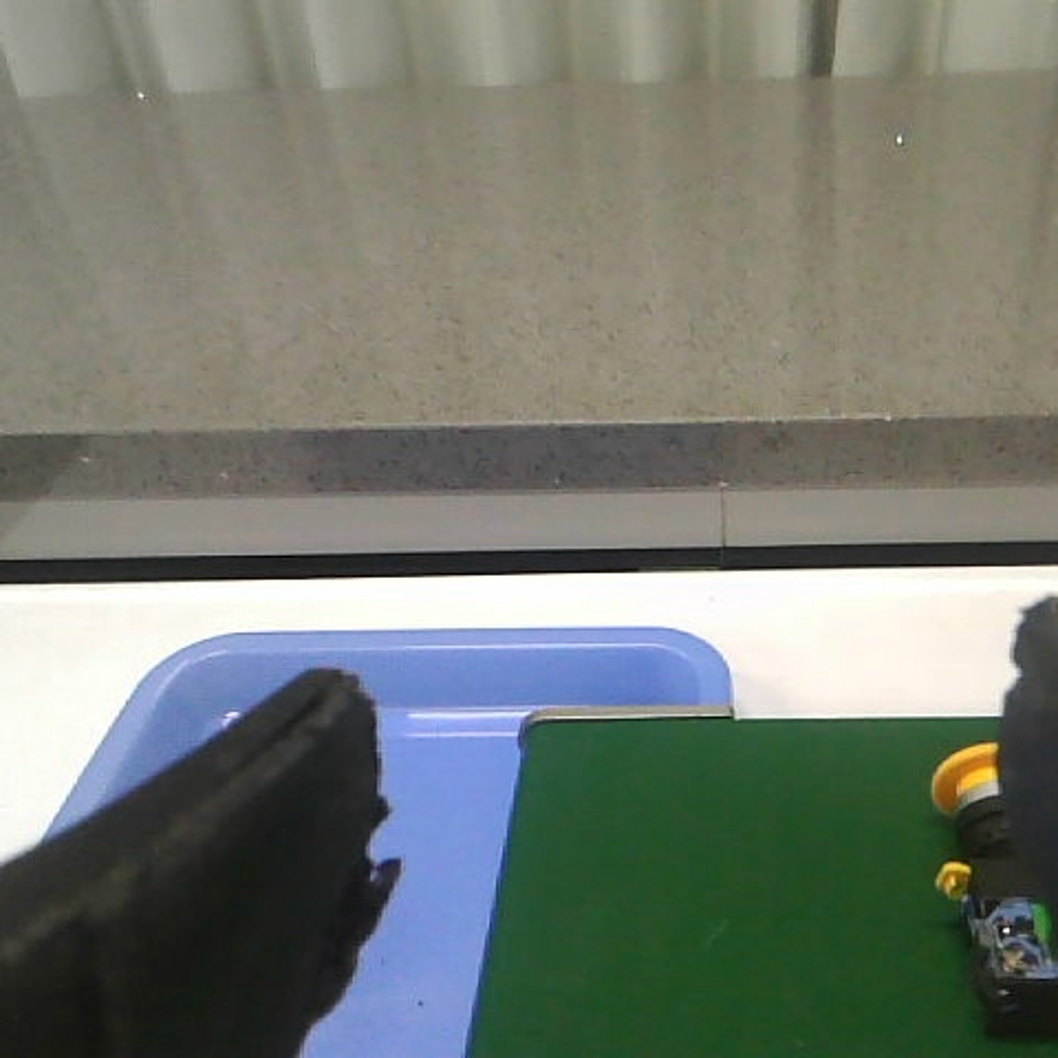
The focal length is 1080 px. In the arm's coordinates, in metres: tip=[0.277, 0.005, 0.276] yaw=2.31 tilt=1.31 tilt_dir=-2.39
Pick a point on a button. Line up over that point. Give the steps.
Button: at (953, 880)
Going straight down, the gripper lands: below the picture
Error right in the picture ≈ 0.084 m
Error up in the picture ≈ 0.129 m
Picture right, in the arm's axes = (cos(yaw), sin(yaw)) = (cos(2.31), sin(2.31)) = (-0.674, 0.739)
Picture up, in the arm's axes = (-sin(yaw), cos(yaw)) = (-0.739, -0.674)
Move = error right × picture right + error up × picture up = 0.084 × (-0.674, 0.739) + 0.129 × (-0.739, -0.674) = (-0.152, -0.025) m
Target = tip + move = (0.277, 0.005) + (-0.152, -0.025) = (0.125, -0.020) m
Length of the move = √((-0.152)² + (-0.025)²) = 0.154 m
Lined up before moving (within 0.02 m)? 0.154 ≥ 0.02, so no
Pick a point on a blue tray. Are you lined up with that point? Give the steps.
Blue tray: at (457, 730)
Going straight down, the gripper lands: below the picture
Error right in the picture ≈ -0.100 m
Error up in the picture ≈ 0.256 m
Picture right, in the arm's axes = (cos(yaw), sin(yaw)) = (cos(2.31), sin(2.31)) = (-0.674, 0.739)
Picture up, in the arm's axes = (-sin(yaw), cos(yaw)) = (-0.739, -0.674)
Move = error right × picture right + error up × picture up = -0.100 × (-0.674, 0.739) + 0.256 × (-0.739, -0.674) = (-0.122, -0.246) m
Target = tip + move = (0.277, 0.005) + (-0.122, -0.246) = (0.155, -0.241) m
Length of the move = √((-0.122)² + (-0.246)²) = 0.275 m
Lined up (within 0.02 m)? 0.275 ≥ 0.02, so no
